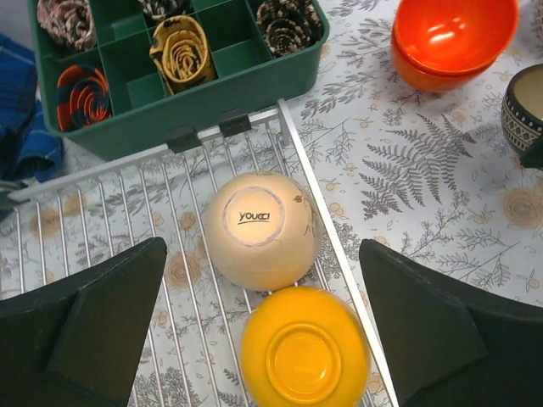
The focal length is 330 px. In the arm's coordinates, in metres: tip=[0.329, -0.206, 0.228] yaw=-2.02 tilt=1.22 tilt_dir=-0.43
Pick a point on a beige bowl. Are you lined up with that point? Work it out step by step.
Beige bowl: at (265, 229)
Spot straight below the gripper: (274, 283)
Offset right in the picture ≈ -0.005 m
Offset up in the picture ≈ 0.036 m
Picture right, in the arm's axes = (cos(yaw), sin(yaw)) = (cos(-2.02), sin(-2.02)) = (-0.434, -0.901)
Picture up, in the arm's axes = (-sin(yaw), cos(yaw)) = (0.901, -0.434)
Move = offset right × picture right + offset up × picture up = -0.005 × (-0.434, -0.901) + 0.036 × (0.901, -0.434) = (0.035, -0.011) m
Target = tip + move = (0.329, -0.206) + (0.035, -0.011) = (0.364, -0.217) m
Distance to move = √(0.035² + (-0.011)²) = 0.037 m
Lined up (within 0.02 m)? 0.037 ≥ 0.02, so no
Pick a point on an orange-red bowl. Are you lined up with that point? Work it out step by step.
Orange-red bowl: at (422, 80)
Spot straight below the gripper: (274, 283)
Offset right in the picture ≈ 0.158 m
Offset up in the picture ≈ 0.211 m
Picture right, in the arm's axes = (cos(yaw), sin(yaw)) = (cos(-2.02), sin(-2.02)) = (-0.434, -0.901)
Picture up, in the arm's axes = (-sin(yaw), cos(yaw)) = (0.901, -0.434)
Move = offset right × picture right + offset up × picture up = 0.158 × (-0.434, -0.901) + 0.211 × (0.901, -0.434) = (0.122, -0.234) m
Target = tip + move = (0.329, -0.206) + (0.122, -0.234) = (0.451, -0.440) m
Distance to move = √(0.122² + (-0.234)²) = 0.264 m
Lined up (within 0.02 m)? 0.264 ≥ 0.02, so no
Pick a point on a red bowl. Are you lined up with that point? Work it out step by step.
Red bowl: at (447, 37)
Spot straight below the gripper: (274, 283)
Offset right in the picture ≈ 0.190 m
Offset up in the picture ≈ 0.260 m
Picture right, in the arm's axes = (cos(yaw), sin(yaw)) = (cos(-2.02), sin(-2.02)) = (-0.434, -0.901)
Picture up, in the arm's axes = (-sin(yaw), cos(yaw)) = (0.901, -0.434)
Move = offset right × picture right + offset up × picture up = 0.190 × (-0.434, -0.901) + 0.260 × (0.901, -0.434) = (0.152, -0.284) m
Target = tip + move = (0.329, -0.206) + (0.152, -0.284) = (0.481, -0.490) m
Distance to move = √(0.152² + (-0.284)²) = 0.322 m
Lined up (within 0.02 m)? 0.322 ≥ 0.02, so no
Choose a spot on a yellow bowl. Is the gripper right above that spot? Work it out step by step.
Yellow bowl: at (304, 345)
Spot straight below the gripper: (274, 283)
Offset right in the picture ≈ 0.022 m
Offset up in the picture ≈ -0.046 m
Picture right, in the arm's axes = (cos(yaw), sin(yaw)) = (cos(-2.02), sin(-2.02)) = (-0.434, -0.901)
Picture up, in the arm's axes = (-sin(yaw), cos(yaw)) = (0.901, -0.434)
Move = offset right × picture right + offset up × picture up = 0.022 × (-0.434, -0.901) + (-0.046) × (0.901, -0.434) = (-0.051, 0.000) m
Target = tip + move = (0.329, -0.206) + (-0.051, 0.000) = (0.278, -0.206) m
Distance to move = √((-0.051)² + 0.000²) = 0.051 m
Lined up (within 0.02 m)? 0.051 ≥ 0.02, so no
